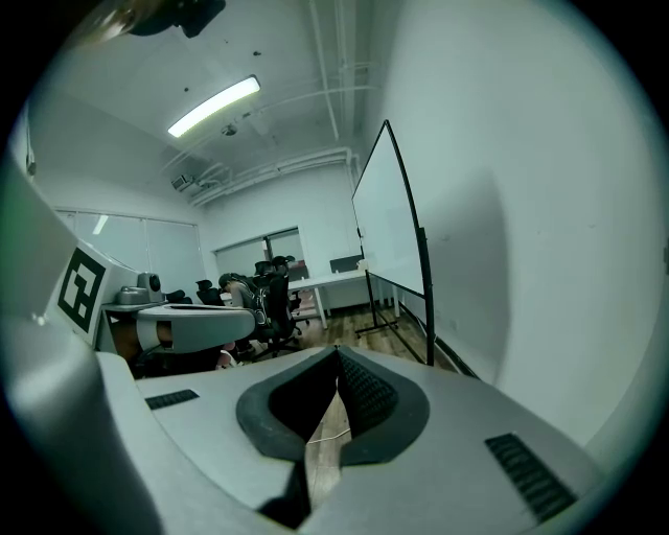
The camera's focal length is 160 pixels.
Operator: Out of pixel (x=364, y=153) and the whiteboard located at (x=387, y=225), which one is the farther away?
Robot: Pixel (x=364, y=153) is further.
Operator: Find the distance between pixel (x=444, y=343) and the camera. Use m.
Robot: 1.238 metres, roughly.
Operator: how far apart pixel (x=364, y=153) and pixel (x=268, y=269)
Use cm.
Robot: approx 280.4 centimetres
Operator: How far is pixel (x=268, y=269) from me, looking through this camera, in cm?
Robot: 215.1 centimetres from the camera.
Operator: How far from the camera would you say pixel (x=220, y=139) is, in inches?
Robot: That's 83.2 inches.
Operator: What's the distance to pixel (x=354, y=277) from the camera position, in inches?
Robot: I'd say 87.4 inches.
